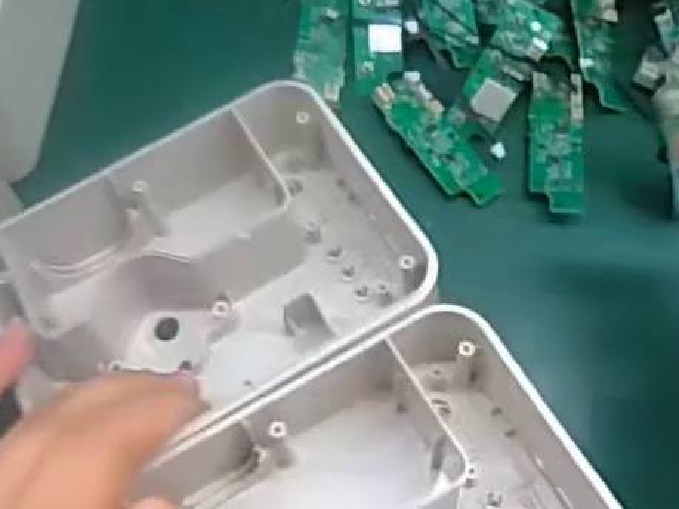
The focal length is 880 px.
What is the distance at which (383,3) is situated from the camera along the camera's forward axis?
1.334 ft

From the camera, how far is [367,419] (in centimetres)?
27.9

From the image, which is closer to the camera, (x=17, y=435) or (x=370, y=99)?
(x=17, y=435)

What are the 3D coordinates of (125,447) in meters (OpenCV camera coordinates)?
(-0.057, 0.051, 0.230)

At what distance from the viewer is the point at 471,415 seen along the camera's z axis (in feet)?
0.908

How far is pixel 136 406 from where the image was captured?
23.8 centimetres

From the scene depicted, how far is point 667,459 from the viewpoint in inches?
16.70

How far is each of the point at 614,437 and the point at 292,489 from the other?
0.729 feet

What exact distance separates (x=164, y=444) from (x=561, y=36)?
27.7 centimetres

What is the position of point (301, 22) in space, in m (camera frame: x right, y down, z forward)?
(-0.018, -0.110, 0.415)

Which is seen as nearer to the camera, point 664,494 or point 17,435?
point 17,435

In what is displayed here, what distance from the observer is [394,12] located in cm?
40.7

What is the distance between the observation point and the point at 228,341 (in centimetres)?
29.5

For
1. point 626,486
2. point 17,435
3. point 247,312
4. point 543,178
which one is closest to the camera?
point 17,435

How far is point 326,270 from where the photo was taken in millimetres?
303

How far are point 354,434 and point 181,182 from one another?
0.108 metres

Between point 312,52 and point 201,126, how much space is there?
124 mm

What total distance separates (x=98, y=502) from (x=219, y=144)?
13.7 cm

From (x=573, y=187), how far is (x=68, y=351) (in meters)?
0.223

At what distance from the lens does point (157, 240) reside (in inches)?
12.62

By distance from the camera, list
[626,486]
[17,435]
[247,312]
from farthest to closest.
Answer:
[626,486] > [247,312] > [17,435]

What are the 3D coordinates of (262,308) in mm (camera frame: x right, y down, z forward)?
(-26, 18, 299)

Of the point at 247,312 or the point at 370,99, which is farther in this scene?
the point at 370,99
